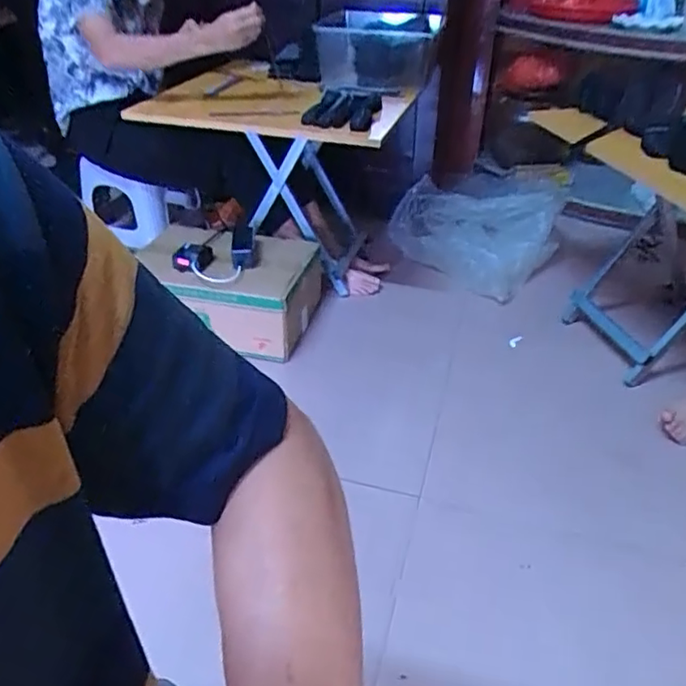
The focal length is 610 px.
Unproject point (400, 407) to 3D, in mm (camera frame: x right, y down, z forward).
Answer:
(168, 187, 1777)

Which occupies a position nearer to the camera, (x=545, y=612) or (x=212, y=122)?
(x=545, y=612)

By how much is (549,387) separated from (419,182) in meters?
0.794

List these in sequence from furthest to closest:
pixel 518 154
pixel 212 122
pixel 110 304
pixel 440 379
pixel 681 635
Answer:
pixel 518 154, pixel 440 379, pixel 212 122, pixel 681 635, pixel 110 304

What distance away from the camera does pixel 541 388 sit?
4.910ft

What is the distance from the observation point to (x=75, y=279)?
0.256 meters

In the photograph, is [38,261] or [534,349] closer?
[38,261]

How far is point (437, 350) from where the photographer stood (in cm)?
168.5

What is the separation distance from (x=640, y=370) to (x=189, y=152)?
3.888ft

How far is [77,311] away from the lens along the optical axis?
0.257 meters

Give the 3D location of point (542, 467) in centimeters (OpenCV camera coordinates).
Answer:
(48.0, 30.0, 147.3)

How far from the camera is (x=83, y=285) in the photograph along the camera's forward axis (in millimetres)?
260

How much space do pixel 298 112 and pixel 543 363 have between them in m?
0.821

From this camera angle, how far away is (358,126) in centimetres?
125.9

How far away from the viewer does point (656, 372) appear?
4.619ft

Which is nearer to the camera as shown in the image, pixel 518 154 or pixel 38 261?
pixel 38 261

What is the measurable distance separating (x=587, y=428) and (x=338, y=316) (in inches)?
28.60

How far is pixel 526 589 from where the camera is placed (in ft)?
3.554

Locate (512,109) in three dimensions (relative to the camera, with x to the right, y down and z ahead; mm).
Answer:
(549, -759, 1985)

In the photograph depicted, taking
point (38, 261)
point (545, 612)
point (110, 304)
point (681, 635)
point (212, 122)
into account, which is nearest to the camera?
point (38, 261)

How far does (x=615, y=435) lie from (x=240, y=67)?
122.0cm

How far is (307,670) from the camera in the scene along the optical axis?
26.5 centimetres

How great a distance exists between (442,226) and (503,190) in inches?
9.00
